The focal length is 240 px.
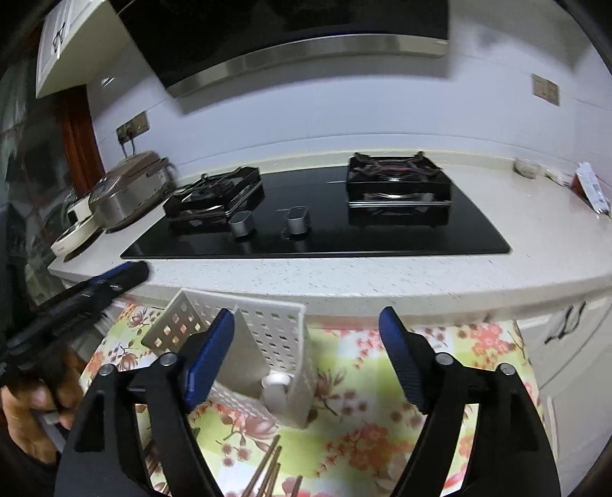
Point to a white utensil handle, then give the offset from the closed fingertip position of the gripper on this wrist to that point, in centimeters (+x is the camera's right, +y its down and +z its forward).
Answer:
[276,384], offset (-4.1, 13.2, 13.7)

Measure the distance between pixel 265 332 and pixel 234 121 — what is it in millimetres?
773

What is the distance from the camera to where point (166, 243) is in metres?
0.450

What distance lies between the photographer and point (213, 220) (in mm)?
500

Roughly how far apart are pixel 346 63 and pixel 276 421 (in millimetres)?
863

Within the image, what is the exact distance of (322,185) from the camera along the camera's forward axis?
1.865ft

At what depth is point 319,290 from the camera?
11.01 inches

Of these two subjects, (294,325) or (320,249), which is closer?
(294,325)

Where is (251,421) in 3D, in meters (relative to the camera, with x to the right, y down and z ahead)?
(-0.070, 0.212, 0.235)

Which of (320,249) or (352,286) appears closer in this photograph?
(352,286)

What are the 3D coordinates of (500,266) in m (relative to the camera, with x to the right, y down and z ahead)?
(0.274, 0.019, 0.250)

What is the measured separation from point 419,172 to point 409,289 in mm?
274

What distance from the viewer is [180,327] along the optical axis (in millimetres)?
228

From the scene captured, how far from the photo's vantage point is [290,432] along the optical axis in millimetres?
220

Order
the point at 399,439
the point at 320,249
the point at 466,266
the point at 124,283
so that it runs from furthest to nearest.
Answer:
the point at 320,249
the point at 466,266
the point at 399,439
the point at 124,283

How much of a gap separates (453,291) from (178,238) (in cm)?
51.5

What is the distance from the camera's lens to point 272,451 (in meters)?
0.199

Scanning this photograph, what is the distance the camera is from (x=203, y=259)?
0.377m

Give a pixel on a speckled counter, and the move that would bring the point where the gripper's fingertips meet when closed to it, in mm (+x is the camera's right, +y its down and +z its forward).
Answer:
(383, 275), offset (93, -8, 154)
